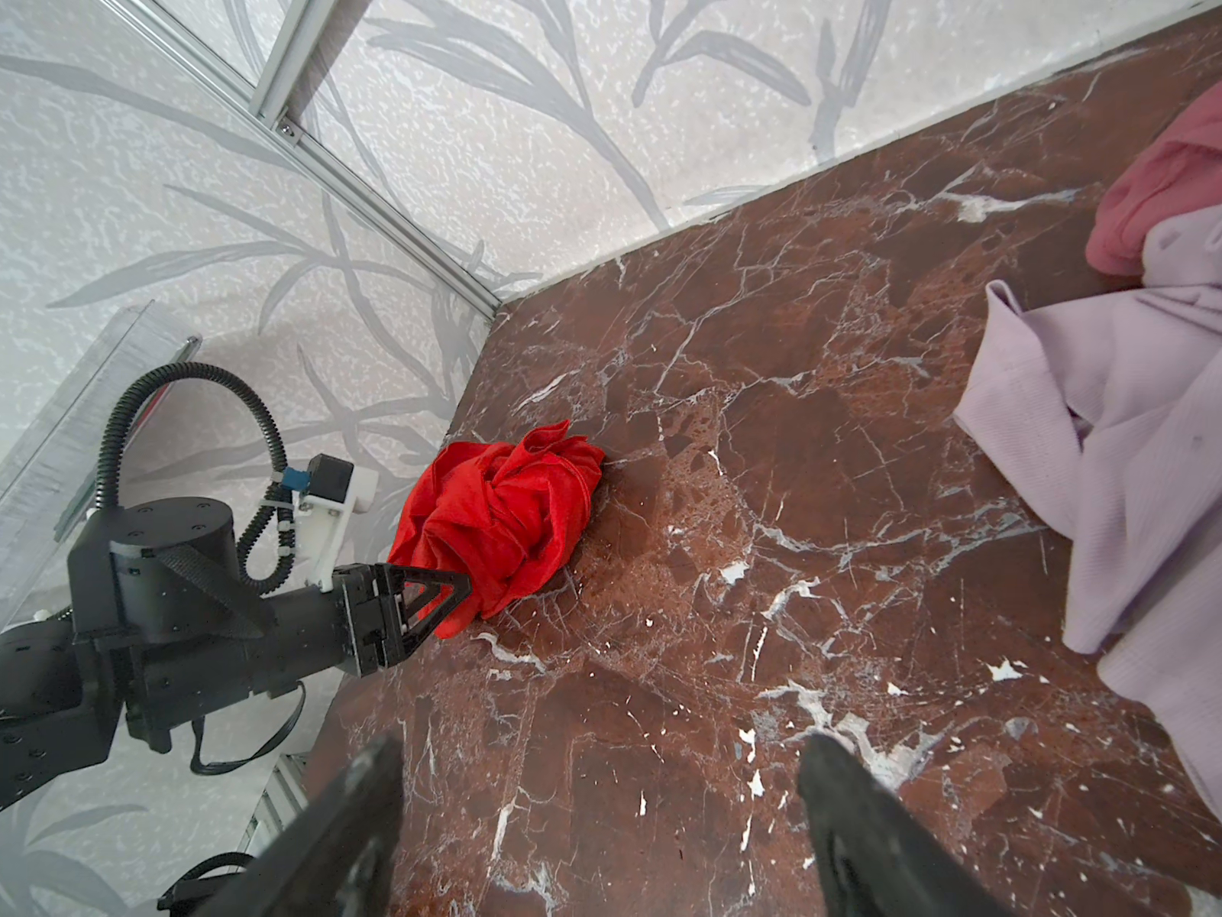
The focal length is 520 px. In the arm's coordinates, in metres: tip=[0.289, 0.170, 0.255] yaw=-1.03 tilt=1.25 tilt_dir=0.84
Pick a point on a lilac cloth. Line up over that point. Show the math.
Lilac cloth: at (1166, 444)
Where the gripper would land: (937, 836)
Offset right in the image ≈ 0.136 m
Offset up in the image ≈ 0.105 m
Image right, in the arm's axes = (cos(yaw), sin(yaw)) = (cos(-1.03), sin(-1.03)) = (0.515, -0.857)
Image up, in the arm's axes = (-sin(yaw), cos(yaw)) = (0.857, 0.515)
Move = offset right × image right + offset up × image up = 0.136 × (0.515, -0.857) + 0.105 × (0.857, 0.515) = (0.160, -0.062) m
Goal = tip + move = (0.289, 0.170) + (0.160, -0.062) = (0.449, 0.108) m
Distance to move = √(0.160² + (-0.062)²) = 0.172 m
Lined up before moving (within 0.02 m)? 0.172 ≥ 0.02, so no
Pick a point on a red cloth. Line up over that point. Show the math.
Red cloth: at (508, 516)
Where the gripper would land: (937, 836)
Offset right in the image ≈ -0.243 m
Offset up in the image ≈ 0.231 m
Image right, in the arm's axes = (cos(yaw), sin(yaw)) = (cos(-1.03), sin(-1.03)) = (0.515, -0.857)
Image up, in the arm's axes = (-sin(yaw), cos(yaw)) = (0.857, 0.515)
Move = offset right × image right + offset up × image up = -0.243 × (0.515, -0.857) + 0.231 × (0.857, 0.515) = (0.073, 0.327) m
Goal = tip + move = (0.289, 0.170) + (0.073, 0.327) = (0.362, 0.497) m
Distance to move = √(0.073² + 0.327²) = 0.335 m
Lined up before moving (within 0.02 m)? 0.335 ≥ 0.02, so no
